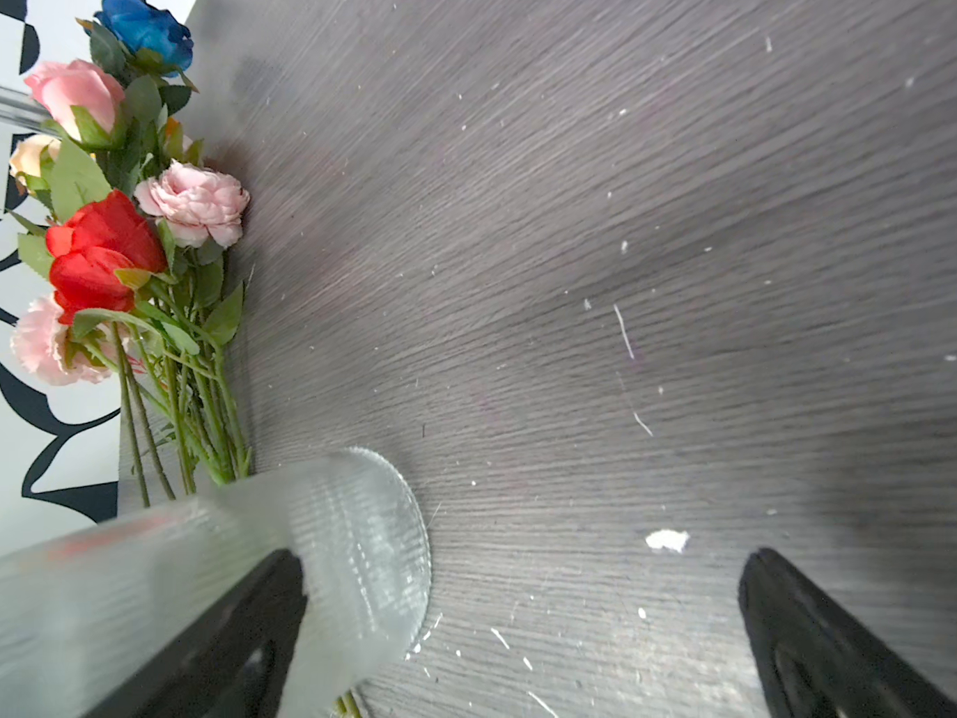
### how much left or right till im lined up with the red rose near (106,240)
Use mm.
left: 270

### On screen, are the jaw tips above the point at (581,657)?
yes

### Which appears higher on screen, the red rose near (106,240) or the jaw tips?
the red rose near (106,240)

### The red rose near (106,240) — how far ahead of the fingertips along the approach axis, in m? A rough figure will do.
0.23

